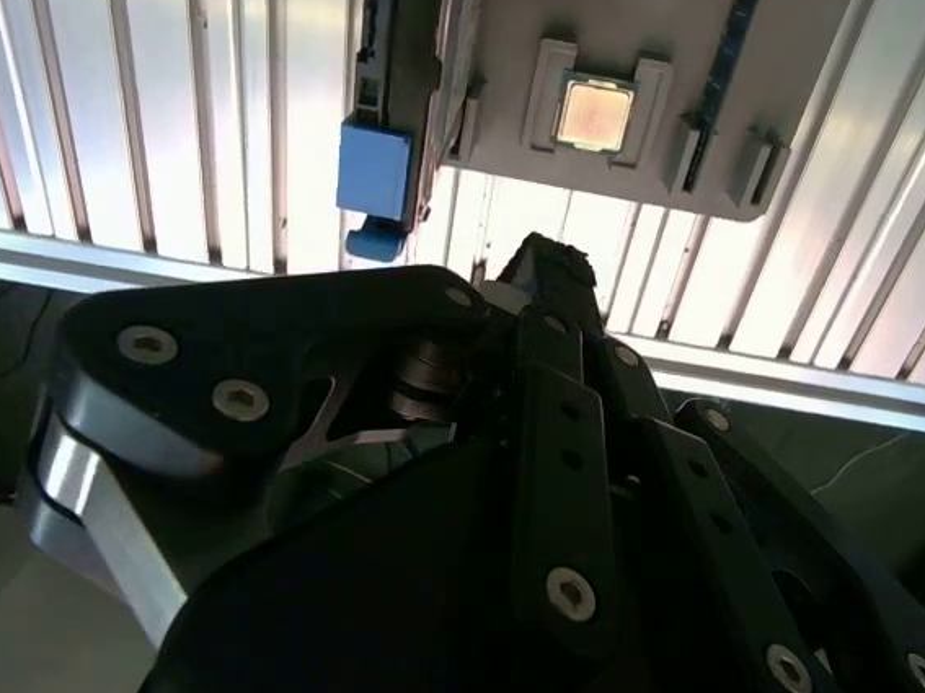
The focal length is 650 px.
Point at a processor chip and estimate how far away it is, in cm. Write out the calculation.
Position in the image: (596, 105)
Edge pixels: (585, 148), (602, 80)
Apparent span = √((602 - 585)² + (148 - 80)²) = 70 px
Actual span ≈ 3.3 cm
Depth = focal length × actual span / apparent span = 650 × 3.3 / 70 = 30.6 cm
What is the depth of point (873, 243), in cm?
36.9
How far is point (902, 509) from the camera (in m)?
1.642
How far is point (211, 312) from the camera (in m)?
0.085
